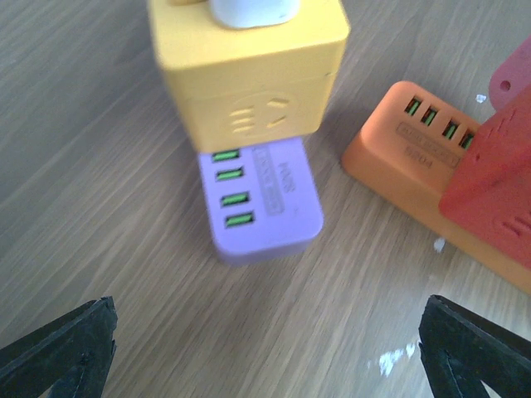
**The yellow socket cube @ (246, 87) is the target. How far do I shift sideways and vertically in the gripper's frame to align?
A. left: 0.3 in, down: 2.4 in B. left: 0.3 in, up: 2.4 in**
B. left: 0.3 in, up: 2.4 in

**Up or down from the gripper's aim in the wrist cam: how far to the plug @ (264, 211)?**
Up: 0.3 in.

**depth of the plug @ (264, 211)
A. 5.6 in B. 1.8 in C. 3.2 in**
A. 5.6 in

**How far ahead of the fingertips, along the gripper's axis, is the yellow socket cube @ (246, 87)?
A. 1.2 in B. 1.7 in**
B. 1.7 in

